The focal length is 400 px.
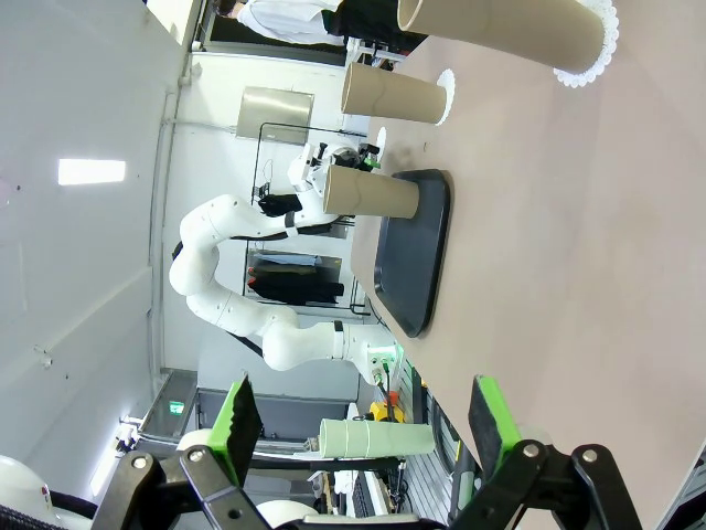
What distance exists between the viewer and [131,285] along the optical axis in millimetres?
3602

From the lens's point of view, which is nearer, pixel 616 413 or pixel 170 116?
pixel 616 413

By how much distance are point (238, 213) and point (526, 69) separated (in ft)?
2.547

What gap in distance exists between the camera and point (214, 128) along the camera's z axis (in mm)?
4303

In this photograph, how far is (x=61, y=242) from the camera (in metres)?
2.228

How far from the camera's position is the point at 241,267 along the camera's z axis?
14.976 feet

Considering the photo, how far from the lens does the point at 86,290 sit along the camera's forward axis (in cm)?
267.2

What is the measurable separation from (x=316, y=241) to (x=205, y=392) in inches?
88.97

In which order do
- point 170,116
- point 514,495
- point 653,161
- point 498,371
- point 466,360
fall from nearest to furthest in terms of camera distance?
point 514,495, point 653,161, point 498,371, point 466,360, point 170,116

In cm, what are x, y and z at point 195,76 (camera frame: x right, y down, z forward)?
(-199.5, -242.1, 420.8)

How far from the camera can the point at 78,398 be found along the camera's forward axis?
8.187ft

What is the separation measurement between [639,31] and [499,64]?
0.755ft

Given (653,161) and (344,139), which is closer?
(653,161)

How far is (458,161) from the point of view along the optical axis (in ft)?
1.728

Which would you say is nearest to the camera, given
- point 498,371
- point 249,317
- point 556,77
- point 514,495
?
point 514,495

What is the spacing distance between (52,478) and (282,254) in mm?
3374

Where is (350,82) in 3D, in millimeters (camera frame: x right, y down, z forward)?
(-13, -282, 542)

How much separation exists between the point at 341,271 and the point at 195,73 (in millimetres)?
3052

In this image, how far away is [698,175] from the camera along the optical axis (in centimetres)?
17.0

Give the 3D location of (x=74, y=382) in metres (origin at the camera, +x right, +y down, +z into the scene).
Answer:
(-2.130, 0.805, 2.391)

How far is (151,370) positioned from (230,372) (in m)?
0.986

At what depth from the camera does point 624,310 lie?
23.1 centimetres
